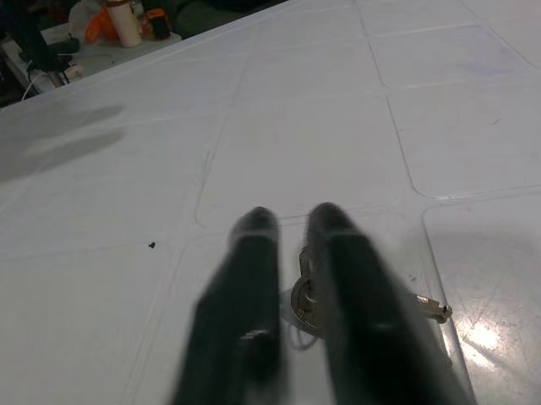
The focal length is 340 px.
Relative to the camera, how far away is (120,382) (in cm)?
11.1

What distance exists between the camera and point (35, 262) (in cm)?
15.5

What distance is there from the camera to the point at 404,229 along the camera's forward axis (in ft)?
0.478

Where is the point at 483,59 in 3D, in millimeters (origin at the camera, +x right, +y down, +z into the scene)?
(162, -106, 260)

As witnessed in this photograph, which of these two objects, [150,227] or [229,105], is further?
[229,105]

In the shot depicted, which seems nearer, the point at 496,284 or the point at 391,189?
the point at 496,284

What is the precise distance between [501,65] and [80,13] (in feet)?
4.657

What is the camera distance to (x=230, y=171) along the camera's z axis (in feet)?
0.622

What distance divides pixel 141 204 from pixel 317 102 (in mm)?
137

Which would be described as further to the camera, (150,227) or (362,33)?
(362,33)

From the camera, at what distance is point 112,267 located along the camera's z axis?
0.147m

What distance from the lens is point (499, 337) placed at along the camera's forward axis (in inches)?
4.24

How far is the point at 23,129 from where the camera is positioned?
25.3 centimetres

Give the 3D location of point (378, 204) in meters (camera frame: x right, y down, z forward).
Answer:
(0.050, 0.003, 0.159)

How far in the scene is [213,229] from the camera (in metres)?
0.157

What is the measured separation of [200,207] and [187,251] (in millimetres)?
28

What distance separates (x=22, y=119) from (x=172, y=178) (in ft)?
0.540

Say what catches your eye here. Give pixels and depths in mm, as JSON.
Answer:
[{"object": "keys", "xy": [308, 305], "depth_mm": 119}, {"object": "counter", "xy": [296, 143], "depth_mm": 204}]
